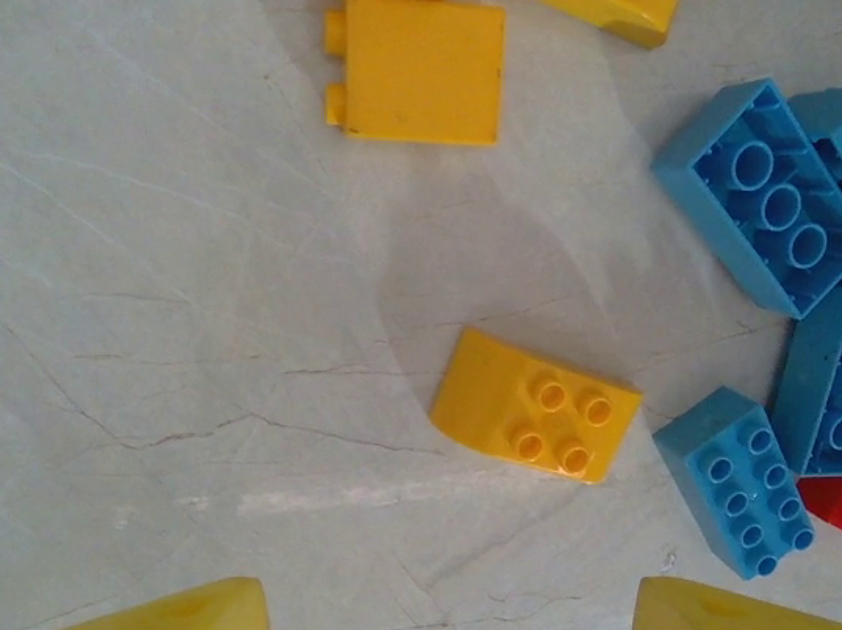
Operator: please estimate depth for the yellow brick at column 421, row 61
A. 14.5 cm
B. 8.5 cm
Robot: A.
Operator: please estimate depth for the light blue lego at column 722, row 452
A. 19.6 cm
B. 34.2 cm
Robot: A.
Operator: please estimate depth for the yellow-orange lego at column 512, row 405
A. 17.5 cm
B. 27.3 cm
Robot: A.
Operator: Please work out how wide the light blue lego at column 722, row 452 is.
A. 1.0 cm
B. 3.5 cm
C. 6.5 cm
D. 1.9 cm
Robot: B.
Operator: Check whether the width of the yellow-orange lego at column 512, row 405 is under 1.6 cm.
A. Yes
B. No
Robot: B.
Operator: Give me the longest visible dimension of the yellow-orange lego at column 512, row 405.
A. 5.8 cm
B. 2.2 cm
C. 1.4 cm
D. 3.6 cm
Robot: A.
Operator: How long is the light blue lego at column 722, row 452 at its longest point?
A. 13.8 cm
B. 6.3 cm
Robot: B.
